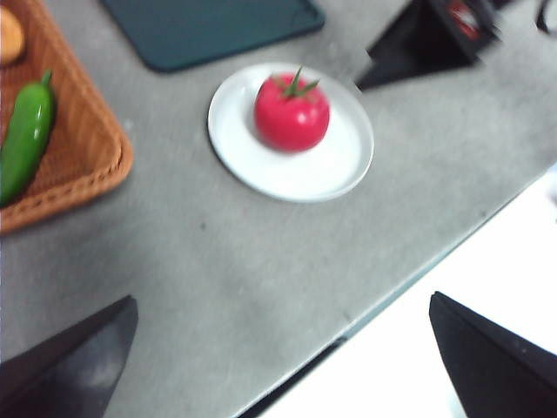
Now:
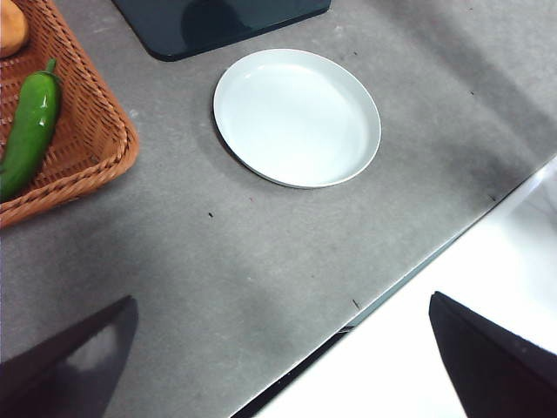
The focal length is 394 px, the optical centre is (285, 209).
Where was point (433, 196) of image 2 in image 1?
[424, 211]
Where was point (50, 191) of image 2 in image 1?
[43, 200]
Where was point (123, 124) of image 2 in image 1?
[117, 135]
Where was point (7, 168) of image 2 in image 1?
[1, 177]
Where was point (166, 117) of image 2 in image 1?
[161, 128]
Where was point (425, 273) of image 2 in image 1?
[415, 287]
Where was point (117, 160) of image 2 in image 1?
[110, 170]
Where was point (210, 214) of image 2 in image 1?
[202, 226]
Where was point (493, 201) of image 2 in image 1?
[484, 217]
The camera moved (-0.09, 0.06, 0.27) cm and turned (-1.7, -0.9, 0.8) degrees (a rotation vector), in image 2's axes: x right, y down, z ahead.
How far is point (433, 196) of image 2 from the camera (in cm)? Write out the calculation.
In image 1: (424, 211)
Lens distortion: small
Corrected for the turn = (424, 211) rotated by (1.7, 0.9, -0.8) degrees = (431, 197)
Disparity in x = 431 - 433 = -2 px, too small to triangulate
Depth ≈ 43.7 cm
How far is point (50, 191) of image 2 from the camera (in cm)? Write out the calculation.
In image 1: (43, 200)
Lens distortion: small
Corrected for the turn = (43, 200) rotated by (1.7, 0.9, -0.8) degrees = (51, 192)
Disparity in x = 51 - 50 = 1 px, too small to triangulate
Depth ≈ 29.0 cm
